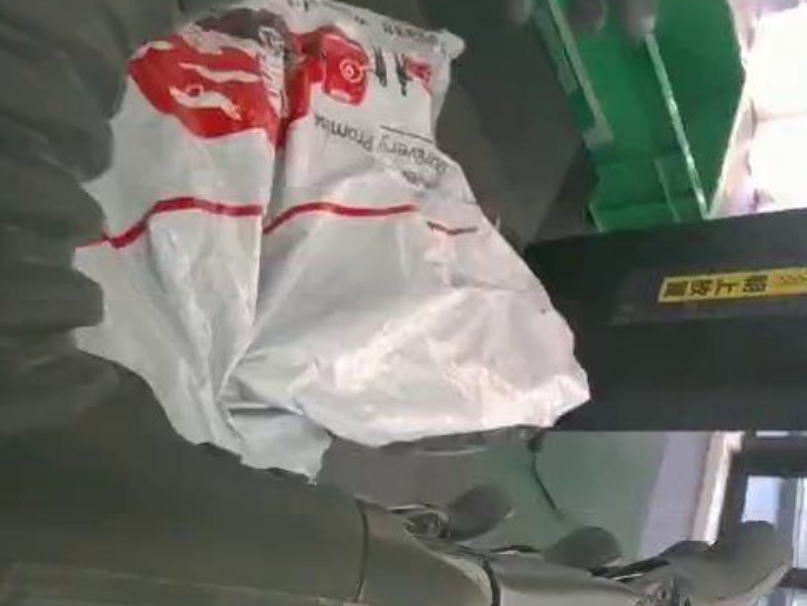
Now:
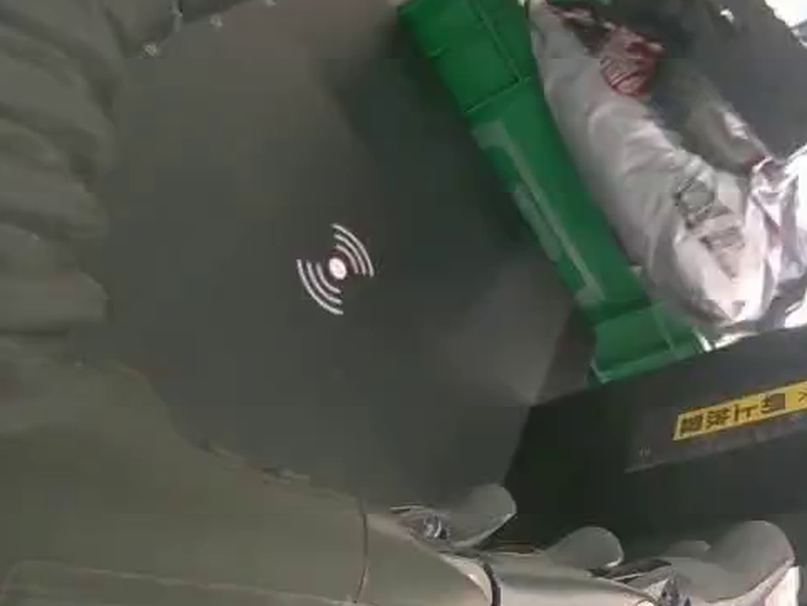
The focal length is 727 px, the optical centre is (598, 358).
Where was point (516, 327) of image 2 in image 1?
[521, 162]
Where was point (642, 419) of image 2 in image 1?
[630, 276]
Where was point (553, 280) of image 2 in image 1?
[563, 117]
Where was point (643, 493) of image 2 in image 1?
[621, 346]
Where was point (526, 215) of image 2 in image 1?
[545, 44]
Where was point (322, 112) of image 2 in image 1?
out of view
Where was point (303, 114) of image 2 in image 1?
out of view
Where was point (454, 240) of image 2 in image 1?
[471, 65]
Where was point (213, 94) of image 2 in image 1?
out of view
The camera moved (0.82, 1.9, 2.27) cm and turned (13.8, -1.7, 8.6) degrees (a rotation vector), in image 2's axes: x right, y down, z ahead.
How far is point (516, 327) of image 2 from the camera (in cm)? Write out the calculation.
Same point in image 1: (521, 162)
Lens distortion: small
Without the rotation = (521, 162) rotated by (-13.8, 1.7, -8.6) degrees = (530, 353)
Disparity in y = 353 - 327 = 26 px
Pixels from centre = 353 - 358 = -5 px
Depth = (focal length · move down - pixels from centre · move ahead) / disparity = (727 · 1.9 - (-5) · 2.27) / 26 = (1381.3 - (-11.35)) / 26 = 1392.65 / 26 = 53.6 cm
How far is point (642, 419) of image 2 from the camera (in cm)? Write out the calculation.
Same point in image 1: (630, 276)
Lens distortion: small
Without the rotation = (630, 276) rotated by (-13.8, 1.7, -8.6) degrees = (652, 446)
Disparity in y = 446 - 419 = 27 px
Pixels from centre = 446 - 358 = 88 px
Depth = (focal length · move down - pixels from centre · move ahead) / disparity = (727 · 1.9 - 88 · 2.27) / 27 = (1381.3 - 199.76) / 27 = 1181.54 / 27 = 43.8 cm
